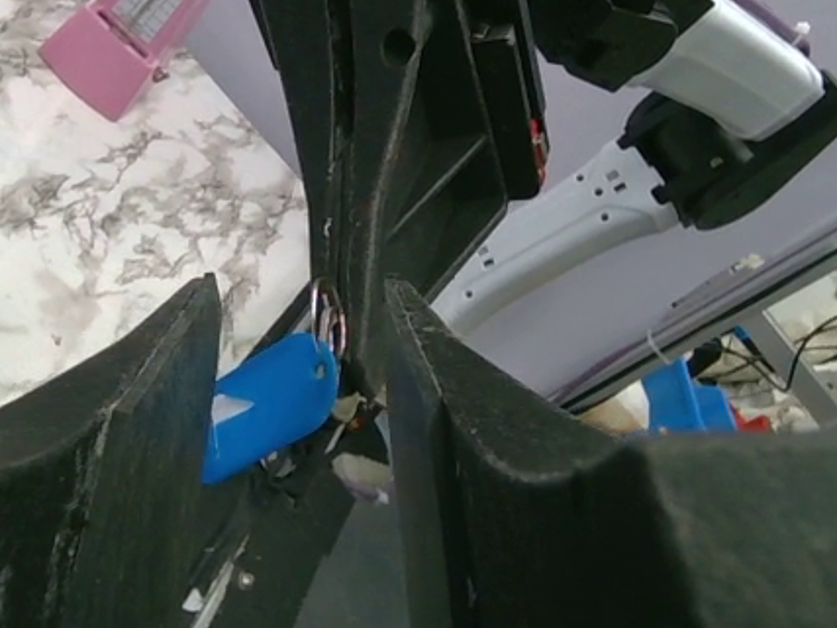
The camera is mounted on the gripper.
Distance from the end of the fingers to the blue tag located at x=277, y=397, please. Around 0.8 inches to the blue tag located at x=277, y=397.
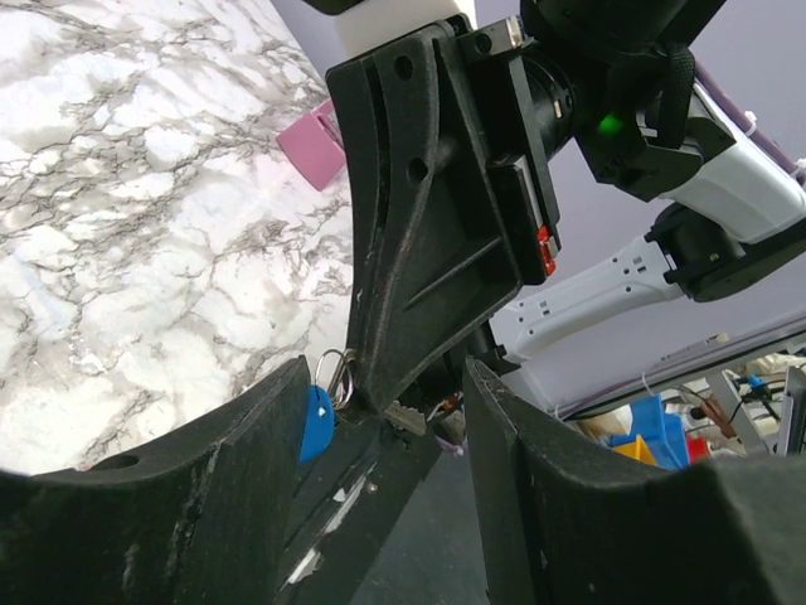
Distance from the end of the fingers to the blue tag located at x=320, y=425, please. Around 1.0 inches to the blue tag located at x=320, y=425.
